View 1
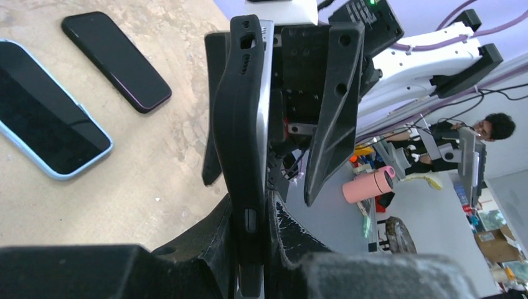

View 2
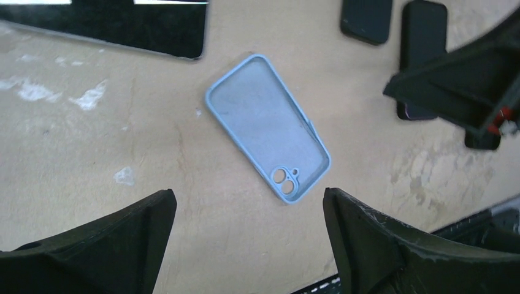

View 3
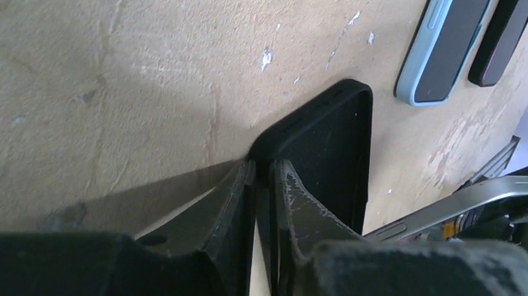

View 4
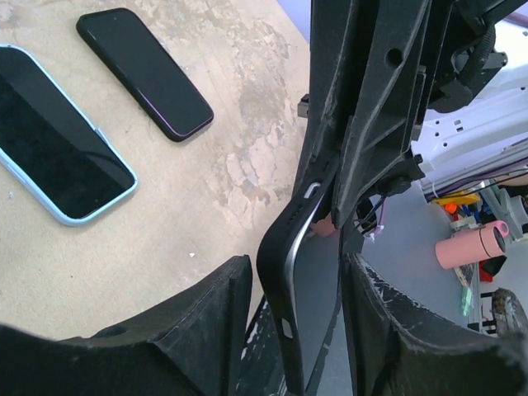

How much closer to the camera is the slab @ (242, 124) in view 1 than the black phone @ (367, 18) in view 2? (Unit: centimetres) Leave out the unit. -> 22.7
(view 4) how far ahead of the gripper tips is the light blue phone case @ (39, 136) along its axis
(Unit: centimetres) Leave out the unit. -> 14.6
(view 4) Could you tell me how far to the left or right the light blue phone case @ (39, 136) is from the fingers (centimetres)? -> left 21.4
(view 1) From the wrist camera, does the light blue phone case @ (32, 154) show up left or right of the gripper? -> left
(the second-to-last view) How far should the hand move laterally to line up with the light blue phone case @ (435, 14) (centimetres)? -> right 9.4
